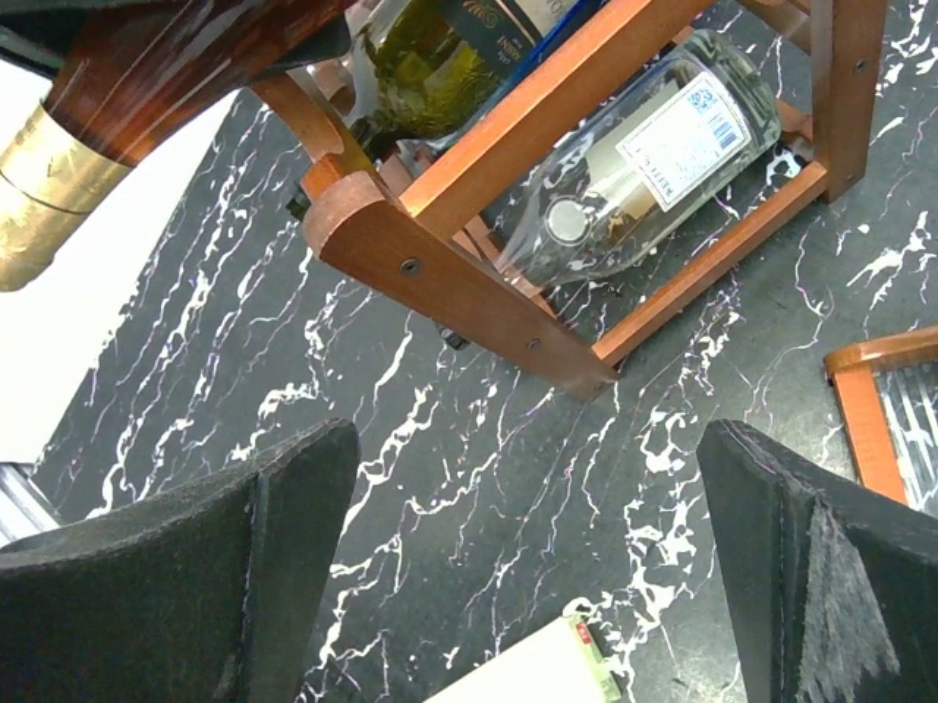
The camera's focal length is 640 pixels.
### Would cropping away the left half of the photo leave the wine bottle located at x=159, y=57 in it?
No.

### Coming at the wine bottle located at x=159, y=57 from the side nearest the gripper: is that from the right or left in the image?
Right.

